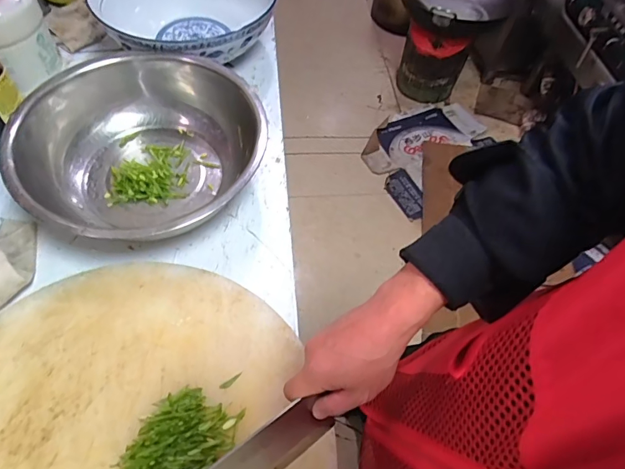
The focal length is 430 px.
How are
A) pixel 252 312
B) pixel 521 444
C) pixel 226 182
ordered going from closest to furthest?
pixel 521 444 < pixel 252 312 < pixel 226 182

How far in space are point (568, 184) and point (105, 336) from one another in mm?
510

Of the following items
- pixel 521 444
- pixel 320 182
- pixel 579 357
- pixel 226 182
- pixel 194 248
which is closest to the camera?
pixel 579 357

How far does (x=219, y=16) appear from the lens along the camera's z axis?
0.957 m

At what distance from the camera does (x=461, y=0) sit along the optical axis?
2063mm

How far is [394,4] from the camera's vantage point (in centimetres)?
240.0

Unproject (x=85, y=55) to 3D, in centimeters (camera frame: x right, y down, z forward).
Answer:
(-47.4, -37.4, 88.4)

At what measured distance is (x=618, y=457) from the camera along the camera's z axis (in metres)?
0.216

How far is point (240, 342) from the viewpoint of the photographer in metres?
0.529

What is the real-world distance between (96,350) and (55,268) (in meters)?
0.178

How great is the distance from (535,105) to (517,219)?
7.467ft

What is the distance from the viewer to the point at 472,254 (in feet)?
1.215

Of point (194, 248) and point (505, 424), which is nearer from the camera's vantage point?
point (505, 424)

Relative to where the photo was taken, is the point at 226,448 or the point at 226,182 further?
the point at 226,182

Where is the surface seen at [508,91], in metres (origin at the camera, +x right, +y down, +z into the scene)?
(1.048, -0.764, 2.340)

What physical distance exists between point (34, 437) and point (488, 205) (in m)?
0.516

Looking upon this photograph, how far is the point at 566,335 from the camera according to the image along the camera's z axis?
26.1 cm

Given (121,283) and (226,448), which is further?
(121,283)

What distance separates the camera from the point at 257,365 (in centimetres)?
51.2

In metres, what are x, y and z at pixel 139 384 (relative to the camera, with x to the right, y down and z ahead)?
(-0.200, 0.173, 0.492)

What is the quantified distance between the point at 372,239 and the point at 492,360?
140.5 centimetres

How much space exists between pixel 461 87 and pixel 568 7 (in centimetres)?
65.4

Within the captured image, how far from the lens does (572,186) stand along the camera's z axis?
33.4cm
